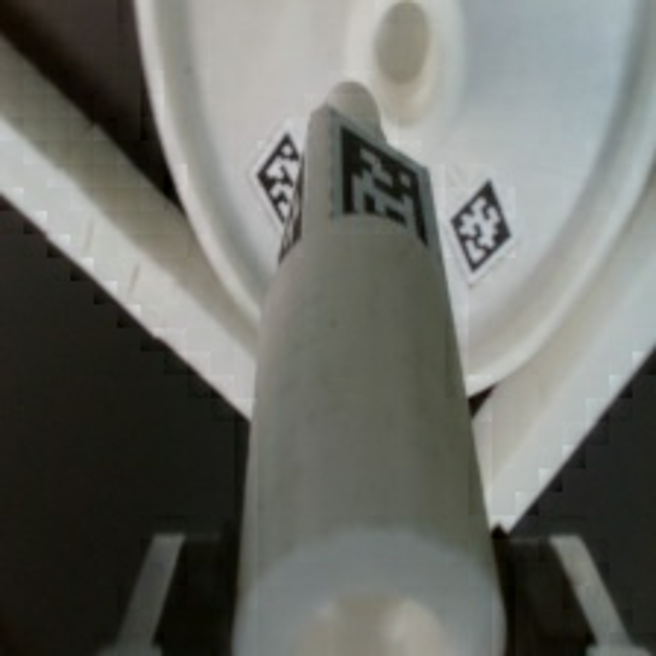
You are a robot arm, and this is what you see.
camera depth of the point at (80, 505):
29.1 centimeters.
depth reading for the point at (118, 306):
24.0 centimeters.
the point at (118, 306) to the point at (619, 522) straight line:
28.5 centimeters.
